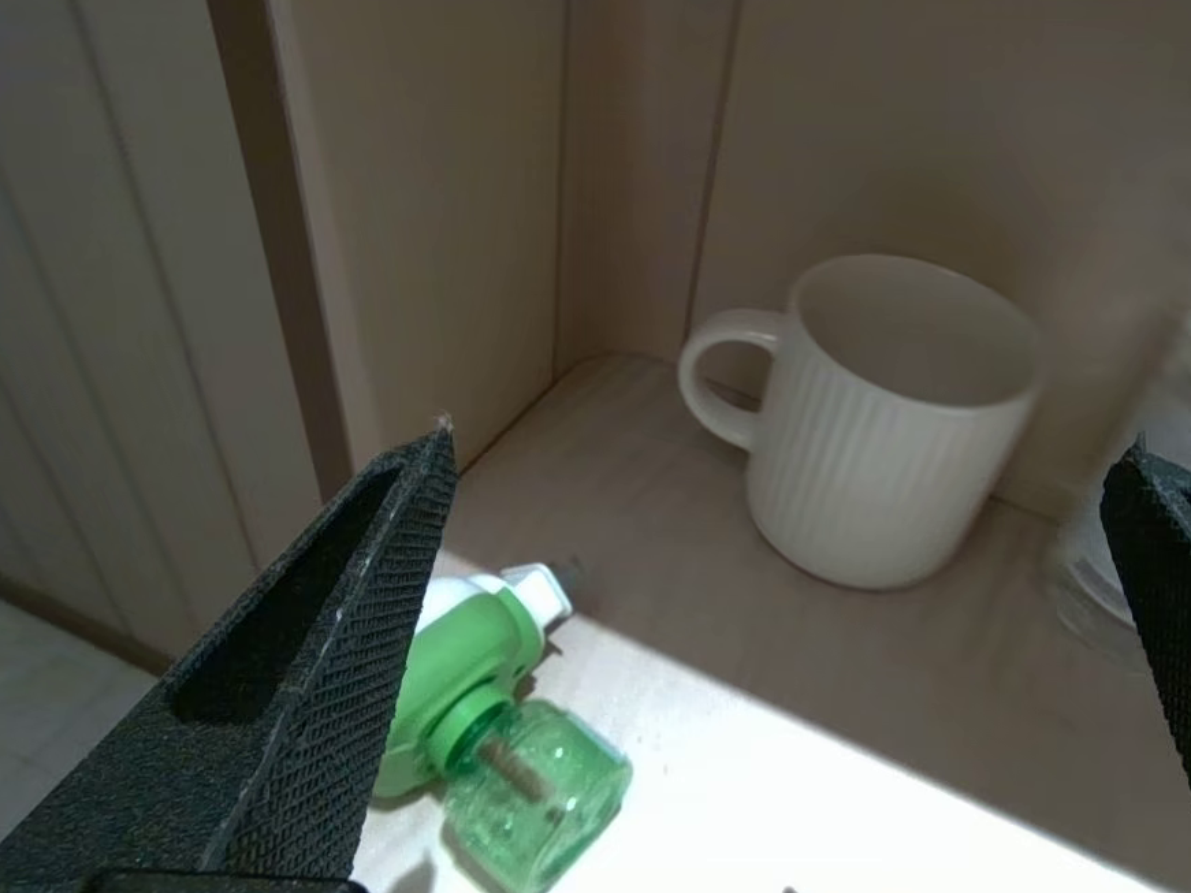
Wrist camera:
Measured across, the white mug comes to 0.119 m.
